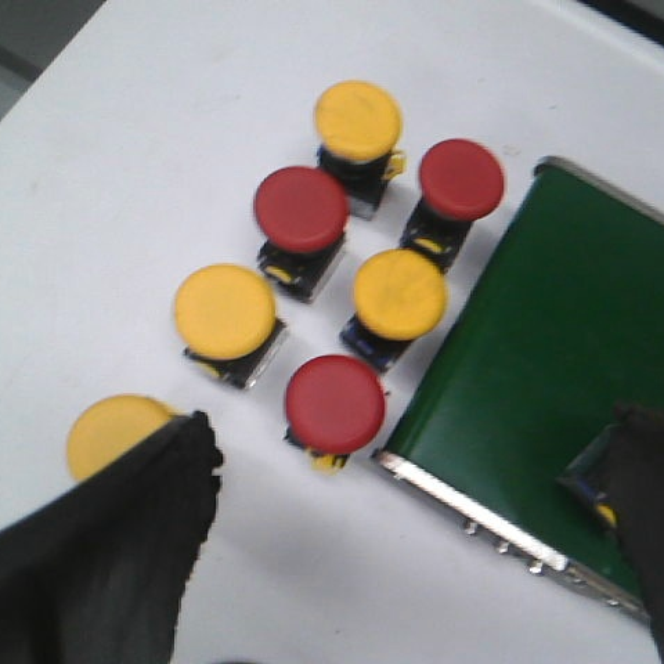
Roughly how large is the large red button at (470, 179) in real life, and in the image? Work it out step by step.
True size: about 3.6 cm
Edges: (419, 179), (502, 179)
Apparent size = 502 - 419 = 83 px
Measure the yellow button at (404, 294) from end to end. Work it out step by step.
True size: about 3.7 cm
Edges: (354, 294), (447, 294)
Apparent size = 447 - 354 = 93 px
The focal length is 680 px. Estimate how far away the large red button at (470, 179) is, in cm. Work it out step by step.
Depth = focal length * true size / apparent size = 680 * 3.6 / 83 = 29.5 cm
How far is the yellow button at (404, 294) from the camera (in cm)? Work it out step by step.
Depth = focal length * true size / apparent size = 680 * 3.7 / 93 = 27.1 cm
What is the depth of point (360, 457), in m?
0.32
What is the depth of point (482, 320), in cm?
28.0
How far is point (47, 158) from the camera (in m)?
0.34
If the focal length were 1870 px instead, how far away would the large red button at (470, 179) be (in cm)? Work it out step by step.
Depth = focal length * true size / apparent size = 1870 * 3.6 / 83 = 81.1 cm
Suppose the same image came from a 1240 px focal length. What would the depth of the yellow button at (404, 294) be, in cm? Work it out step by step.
Depth = focal length * true size / apparent size = 1240 * 3.7 / 93 = 49.3 cm
